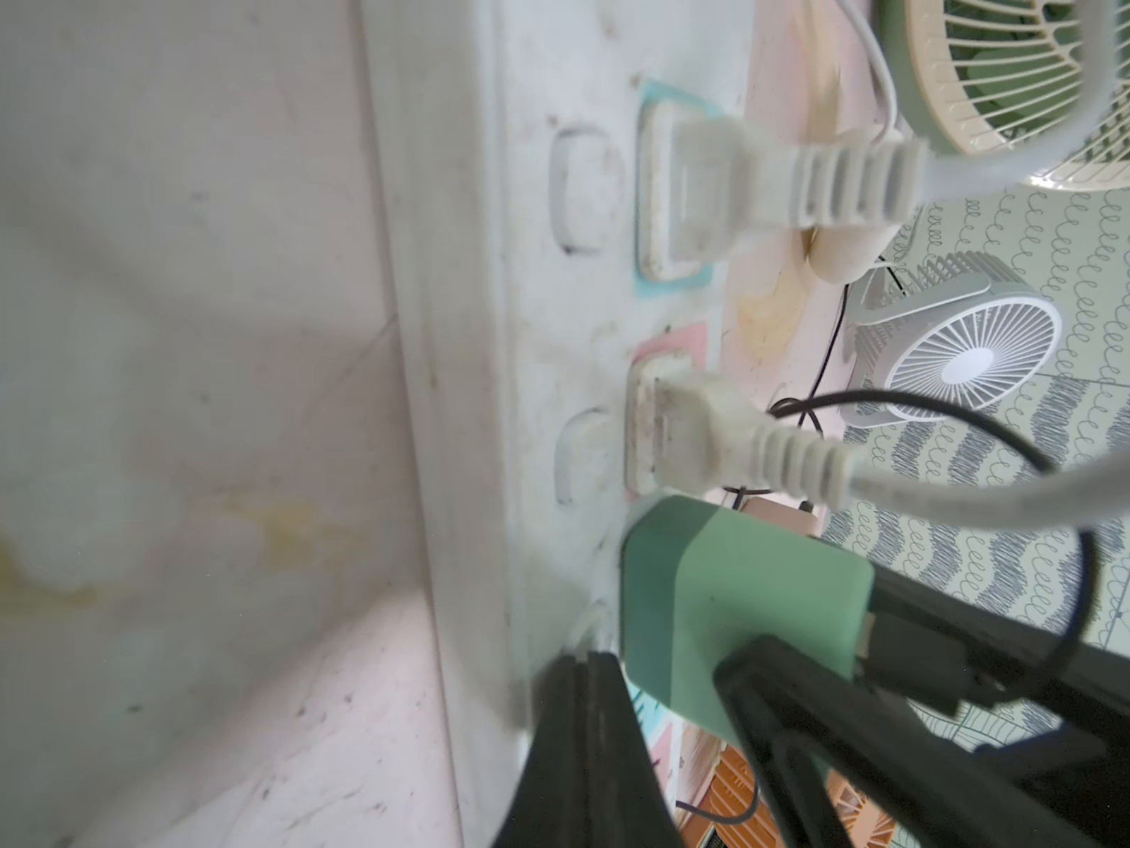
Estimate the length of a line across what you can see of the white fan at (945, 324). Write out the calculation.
Physical span ≈ 16.6 cm
Edges: (851, 309), (1057, 344)
Apparent span = sqrt((1057 - 851)^2 + (344 - 309)^2) = 209 px
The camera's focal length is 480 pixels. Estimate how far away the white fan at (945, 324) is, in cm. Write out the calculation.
Distance from the camera = focal length * physical span / apparent span = 480 * 16.6 / 209 = 38.1 cm
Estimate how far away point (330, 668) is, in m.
0.084
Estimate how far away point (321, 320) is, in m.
0.070
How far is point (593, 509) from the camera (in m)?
0.089
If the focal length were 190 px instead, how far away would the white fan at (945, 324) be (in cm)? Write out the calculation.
Distance from the camera = focal length * physical span / apparent span = 190 * 16.6 / 209 = 15.1 cm
